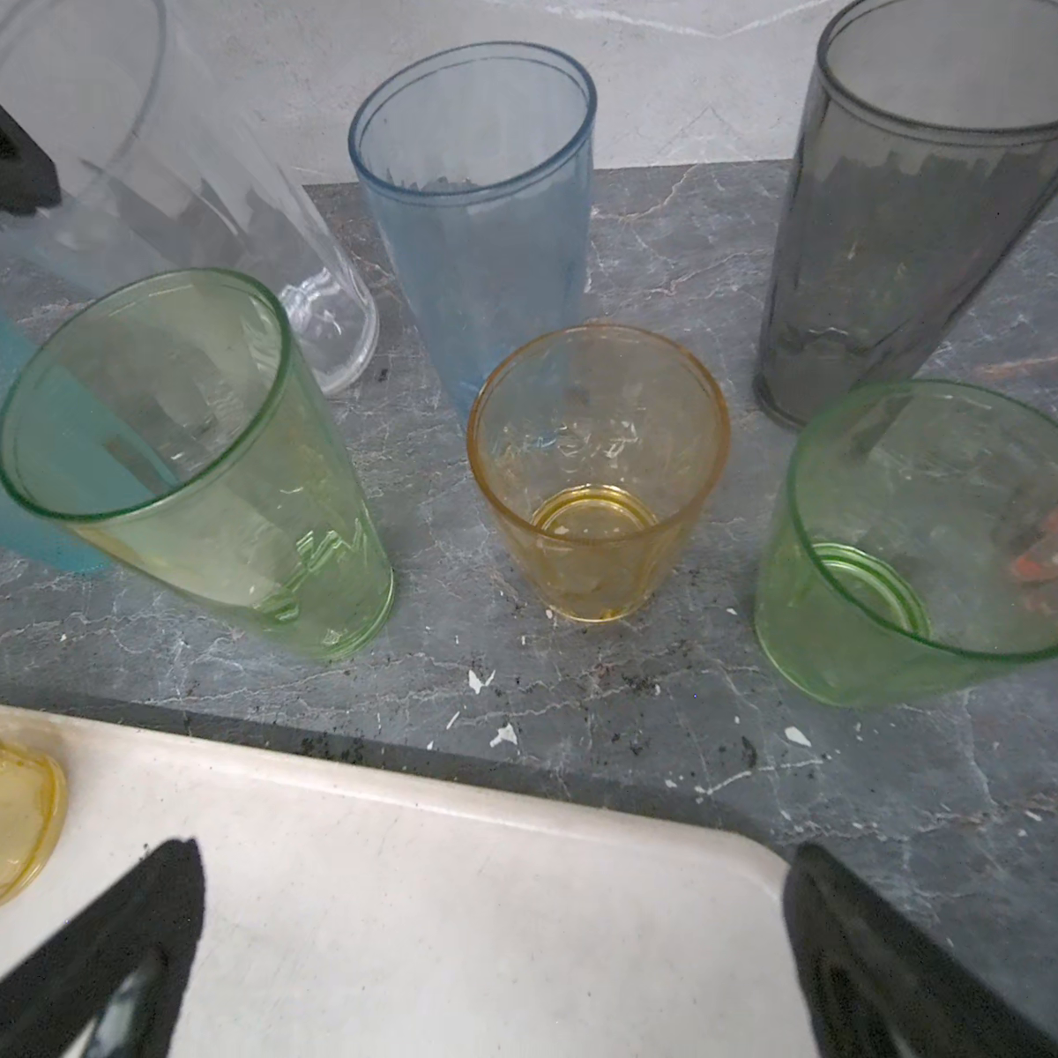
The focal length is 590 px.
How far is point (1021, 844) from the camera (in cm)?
19.9
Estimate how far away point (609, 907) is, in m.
0.204
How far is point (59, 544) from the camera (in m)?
0.276
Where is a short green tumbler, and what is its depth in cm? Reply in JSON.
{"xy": [132, 457], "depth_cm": 19.0}
